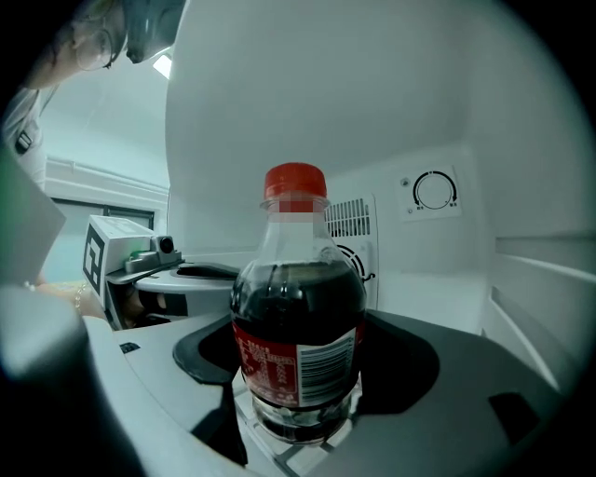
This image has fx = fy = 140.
Where in the image do you see a red cap, and how far from the camera (in cm)? (295,180), 9 cm
how far away is the spot at pixel (288,353) from the spot at pixel (277,205)
Give it in cm. Use a full sentence. The actual distance between the spot at pixel (277,205) and the spot at pixel (288,353) is close to 9 cm.
